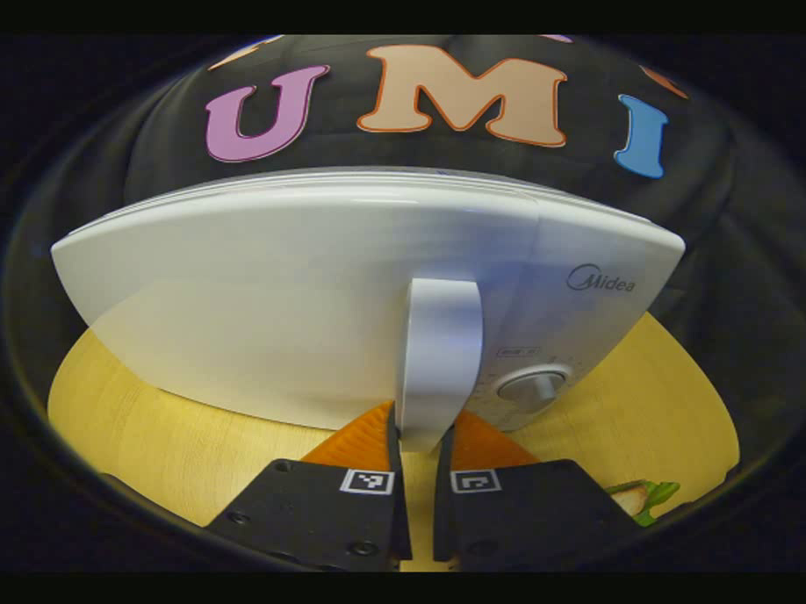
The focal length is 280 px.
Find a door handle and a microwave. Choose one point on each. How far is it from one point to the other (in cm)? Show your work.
Door handle: at (438, 356), depth: about 8.5 cm
Microwave: at (280, 286), depth: about 10.2 cm
Offset in the image plane: about 6.7 cm
Depth offset = 10.2 - 8.5 = 1.7 cm
Total distance = sqrt(offset in the image plane^2 + depth offset^2) = sqrt(6.7^2 + 1.7^2) = 6.9 cm
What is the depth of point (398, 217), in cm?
8.3
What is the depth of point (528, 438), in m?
0.236
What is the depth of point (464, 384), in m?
0.088
